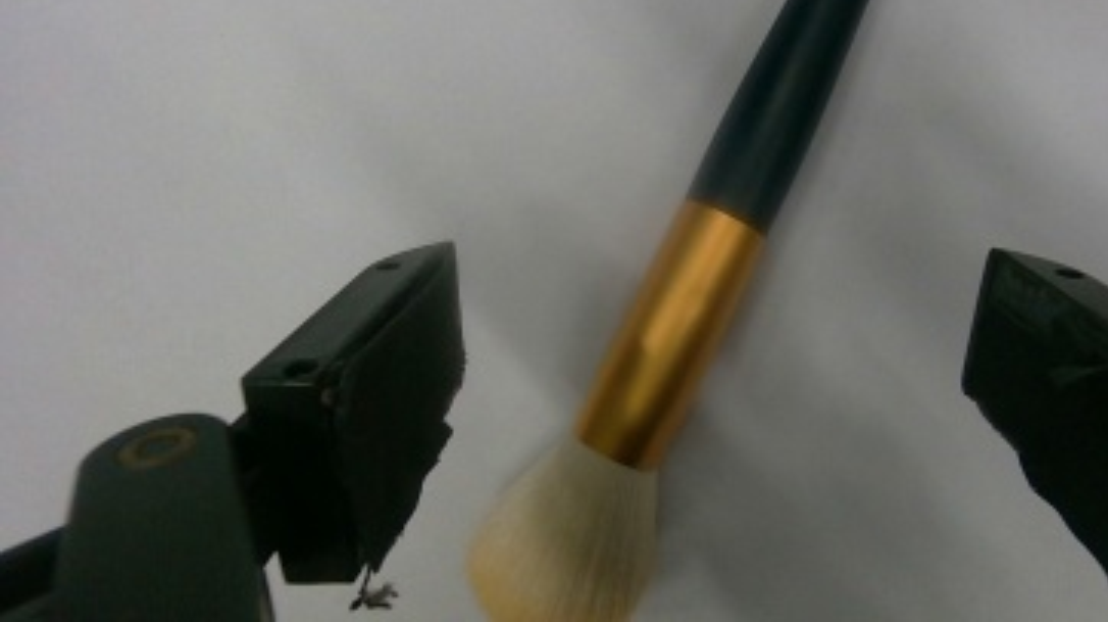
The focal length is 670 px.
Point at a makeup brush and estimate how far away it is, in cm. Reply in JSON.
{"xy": [561, 553], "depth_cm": 11.1}
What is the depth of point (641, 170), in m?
0.13
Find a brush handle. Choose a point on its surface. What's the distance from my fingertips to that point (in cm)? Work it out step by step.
Where the fingertips would meet: pixel (699, 305), depth ≈ 11.2 cm
Brush handle: pixel (763, 136), depth ≈ 11.9 cm
Ahead = object depth − fingertip depth = 11.9 − 11.2 = 0.7 cm
Right of the fingertips ≈ 1.2 cm
Down from the fingertips ≈ -3.0 cm
Distance = √(ahead² + right² + down²) = √(0.7² + 1.2² + (-3.0)²) = 3.3 cm
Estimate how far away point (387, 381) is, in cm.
7.4
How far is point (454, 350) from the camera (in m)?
0.09
